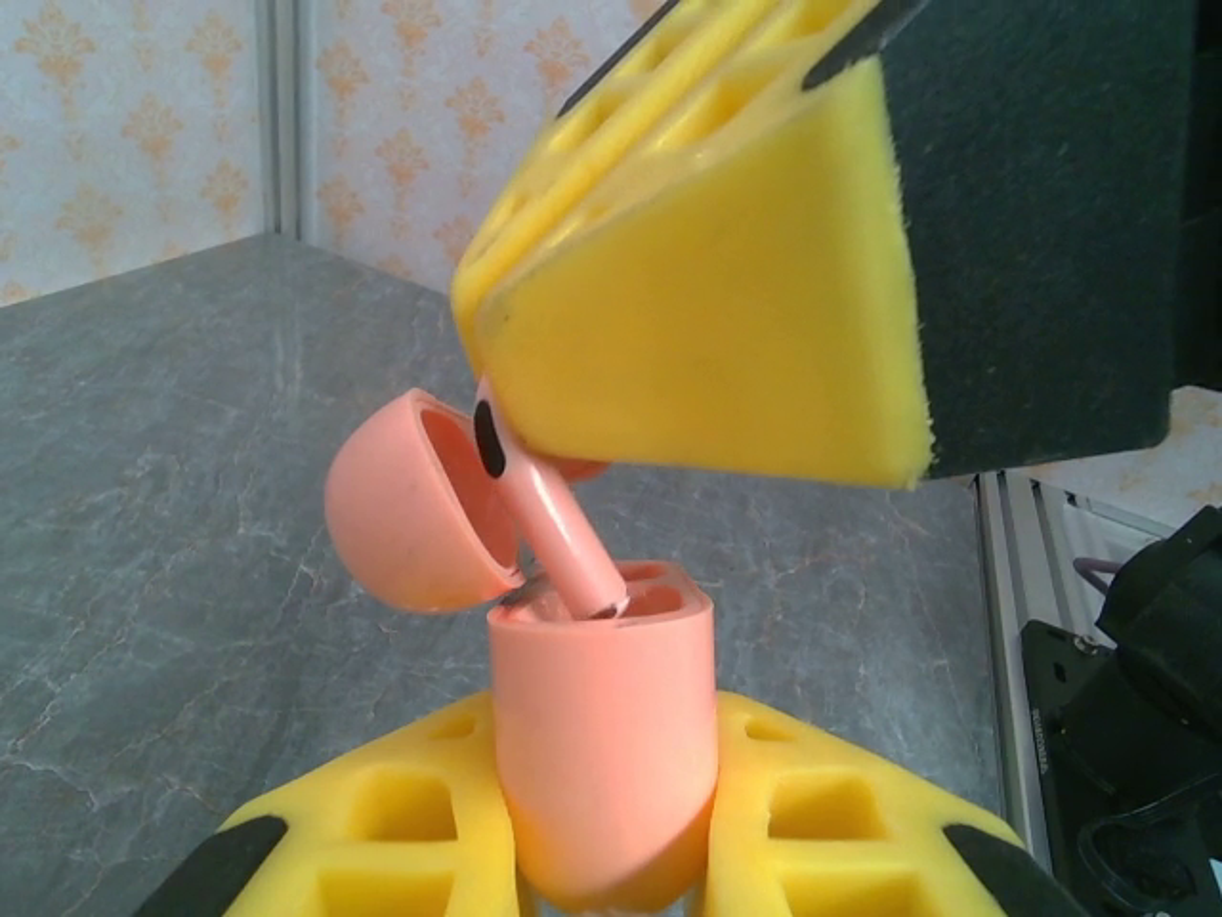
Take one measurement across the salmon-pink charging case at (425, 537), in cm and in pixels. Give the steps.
Real size ≈ 1.9 cm
Endpoints: (373, 414), (456, 610)
Apparent size = √((456 - 373)² + (610 - 414)²) = 213 px
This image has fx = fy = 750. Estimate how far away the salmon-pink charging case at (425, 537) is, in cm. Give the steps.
Distance from the camera = focal length · real size / apparent size = 750 · 1.9 / 213 = 6.7 cm
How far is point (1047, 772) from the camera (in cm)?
37.2
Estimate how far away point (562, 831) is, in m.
0.06
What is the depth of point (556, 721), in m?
0.06
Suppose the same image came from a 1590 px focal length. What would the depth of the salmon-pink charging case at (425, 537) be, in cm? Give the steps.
Distance from the camera = focal length · real size / apparent size = 1590 · 1.9 / 213 = 14.2 cm
